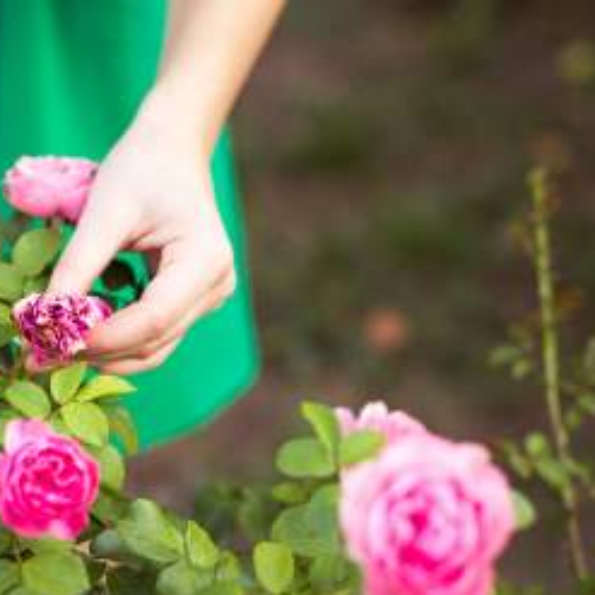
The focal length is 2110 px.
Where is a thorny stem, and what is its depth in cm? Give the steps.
Location: (550, 372)
Edges: (535, 169), (579, 579)
Size in the image = sqrt((579 - 535)**2 + (579 - 169)**2) = 412 px
Real size ~ 25.6 cm
Distance from the camera = focal length * real size / size in the image = 2110 * 25.6 / 412 = 131.1 cm
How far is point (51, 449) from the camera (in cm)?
103.0
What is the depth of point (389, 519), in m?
0.928
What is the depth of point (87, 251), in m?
1.167
